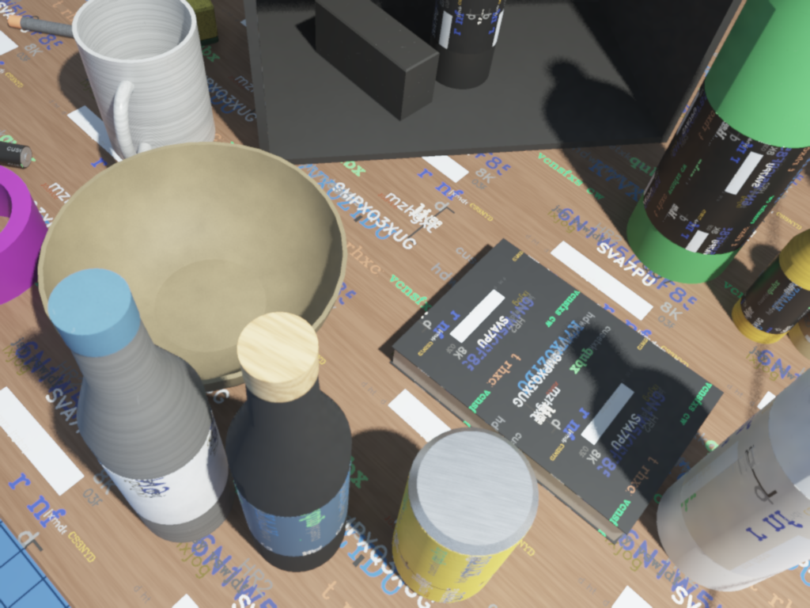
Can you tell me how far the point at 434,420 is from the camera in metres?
0.518

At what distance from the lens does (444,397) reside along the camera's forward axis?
1.694ft

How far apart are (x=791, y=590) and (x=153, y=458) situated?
40.3cm

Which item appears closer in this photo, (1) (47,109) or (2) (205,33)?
(1) (47,109)

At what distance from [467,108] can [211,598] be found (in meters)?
0.458

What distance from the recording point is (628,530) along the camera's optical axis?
0.462 meters

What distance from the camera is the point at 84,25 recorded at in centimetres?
55.6

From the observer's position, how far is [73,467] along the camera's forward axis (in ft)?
1.571

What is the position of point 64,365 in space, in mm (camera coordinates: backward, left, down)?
(-517, 237, 43)

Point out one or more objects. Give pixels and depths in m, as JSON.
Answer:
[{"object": "mug", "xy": [149, 84], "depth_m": 0.543}, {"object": "bottle", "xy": [142, 410], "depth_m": 0.326}]

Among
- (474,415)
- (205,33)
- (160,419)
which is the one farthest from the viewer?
(205,33)

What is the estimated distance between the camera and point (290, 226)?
1.845ft

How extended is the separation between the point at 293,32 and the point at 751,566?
588 mm

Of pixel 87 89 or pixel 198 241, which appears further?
pixel 87 89

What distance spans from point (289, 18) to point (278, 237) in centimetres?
27.7

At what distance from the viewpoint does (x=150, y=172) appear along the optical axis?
546 millimetres

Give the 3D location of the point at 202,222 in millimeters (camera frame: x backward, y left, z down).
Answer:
(-573, 156, -63)

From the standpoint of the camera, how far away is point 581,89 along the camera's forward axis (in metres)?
0.706
